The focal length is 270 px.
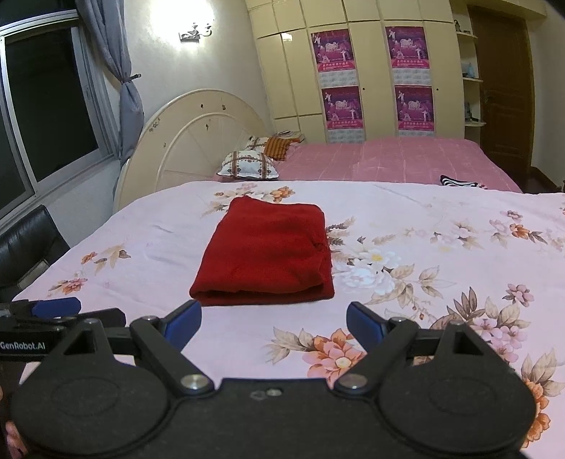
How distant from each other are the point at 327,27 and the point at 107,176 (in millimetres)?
2445

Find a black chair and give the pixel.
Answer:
[18,245]

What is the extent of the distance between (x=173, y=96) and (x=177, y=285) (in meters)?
1.571

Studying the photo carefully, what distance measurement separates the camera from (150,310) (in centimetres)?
44.5

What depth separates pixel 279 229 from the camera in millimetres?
483

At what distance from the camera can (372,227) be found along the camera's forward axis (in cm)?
52.9

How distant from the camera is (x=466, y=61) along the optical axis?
6.819 ft

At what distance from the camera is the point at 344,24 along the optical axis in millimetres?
2077

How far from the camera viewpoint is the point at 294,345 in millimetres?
326

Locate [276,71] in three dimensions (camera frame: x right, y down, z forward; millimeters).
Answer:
(-64, -1739, 2586)

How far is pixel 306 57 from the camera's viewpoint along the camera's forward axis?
7.903 ft

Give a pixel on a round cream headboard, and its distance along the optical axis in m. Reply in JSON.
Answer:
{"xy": [195, 138], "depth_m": 1.759}

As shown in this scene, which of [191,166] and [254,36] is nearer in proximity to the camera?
[191,166]

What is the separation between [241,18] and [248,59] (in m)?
0.512

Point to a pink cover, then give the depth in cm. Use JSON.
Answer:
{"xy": [390, 159], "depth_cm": 154.7}

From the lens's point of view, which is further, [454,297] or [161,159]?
[161,159]

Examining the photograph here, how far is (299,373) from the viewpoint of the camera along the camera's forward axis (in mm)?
288

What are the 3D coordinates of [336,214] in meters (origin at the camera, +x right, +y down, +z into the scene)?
(0.122, -0.034, 0.602)

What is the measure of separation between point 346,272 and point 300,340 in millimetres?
148

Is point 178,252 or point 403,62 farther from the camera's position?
point 403,62
